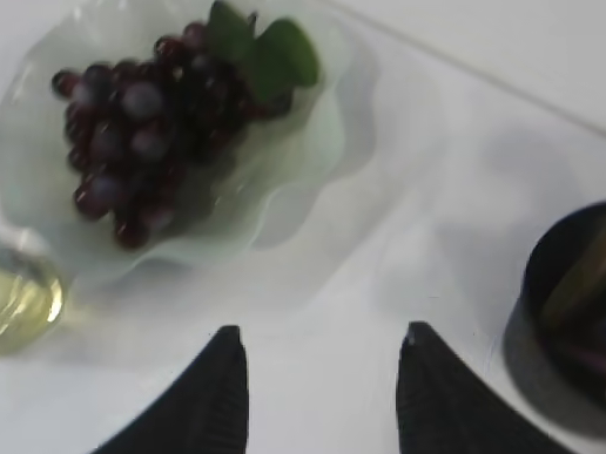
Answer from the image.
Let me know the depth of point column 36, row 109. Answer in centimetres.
About 36.9 centimetres
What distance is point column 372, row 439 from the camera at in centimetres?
About 29.1 centimetres
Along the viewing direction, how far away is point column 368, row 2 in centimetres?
About 40.1 centimetres
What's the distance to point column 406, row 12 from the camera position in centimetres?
About 39.0 centimetres
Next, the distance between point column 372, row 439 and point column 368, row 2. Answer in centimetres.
About 28.6 centimetres
